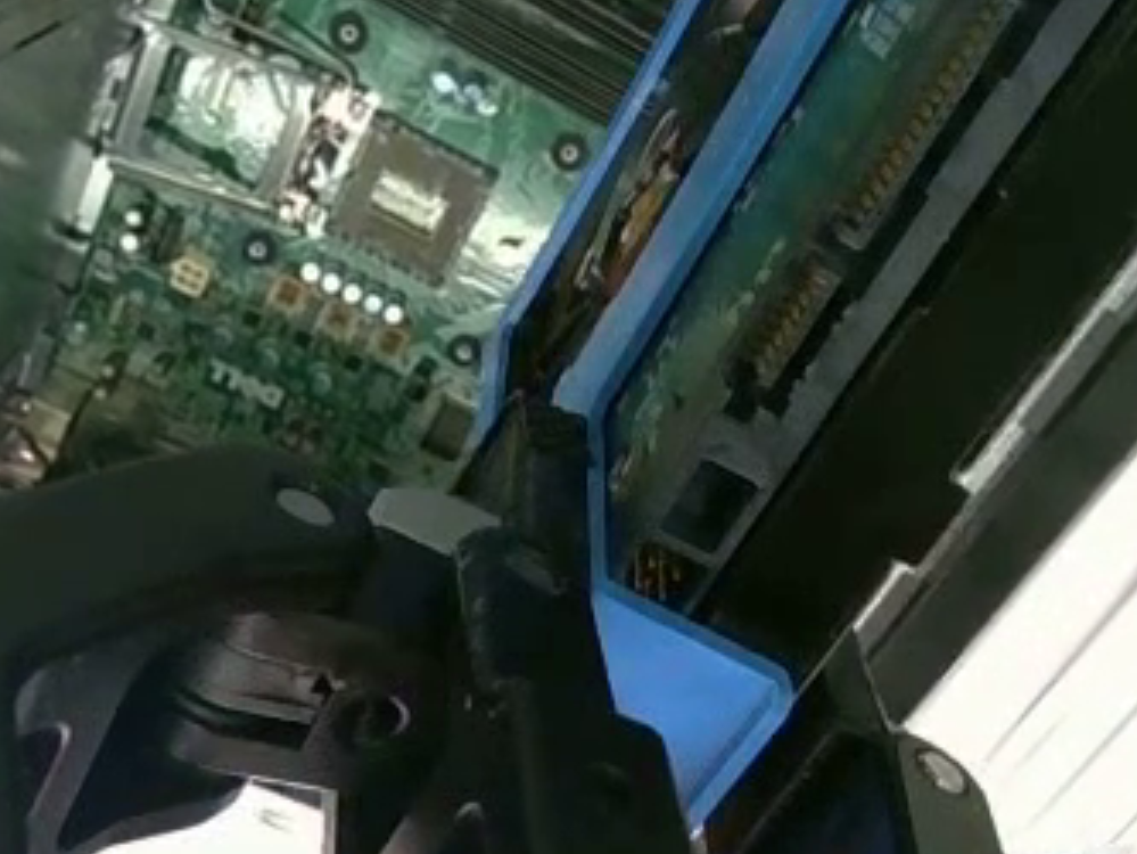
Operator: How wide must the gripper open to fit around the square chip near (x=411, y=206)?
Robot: 4.0 centimetres, roughly.
